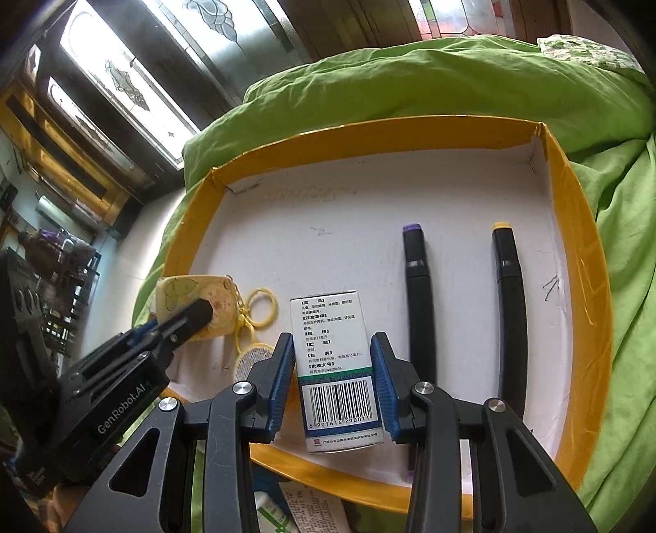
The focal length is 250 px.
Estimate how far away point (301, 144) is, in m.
0.20
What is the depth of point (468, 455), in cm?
9.4
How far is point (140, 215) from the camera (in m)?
1.90
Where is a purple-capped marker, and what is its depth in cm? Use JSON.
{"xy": [416, 295], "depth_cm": 13.2}
